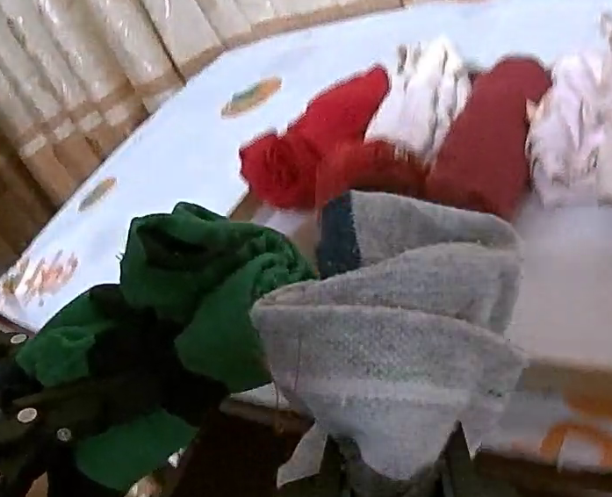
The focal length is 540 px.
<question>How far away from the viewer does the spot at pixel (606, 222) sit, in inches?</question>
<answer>10.7 in</answer>
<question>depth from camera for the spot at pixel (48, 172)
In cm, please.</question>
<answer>140.9 cm</answer>
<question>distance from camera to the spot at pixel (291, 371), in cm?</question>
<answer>9.7 cm</answer>
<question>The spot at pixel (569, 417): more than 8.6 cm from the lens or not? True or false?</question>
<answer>true</answer>
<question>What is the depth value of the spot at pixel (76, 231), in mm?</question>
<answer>599 mm</answer>
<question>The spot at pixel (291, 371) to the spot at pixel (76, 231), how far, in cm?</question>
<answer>57.1 cm</answer>
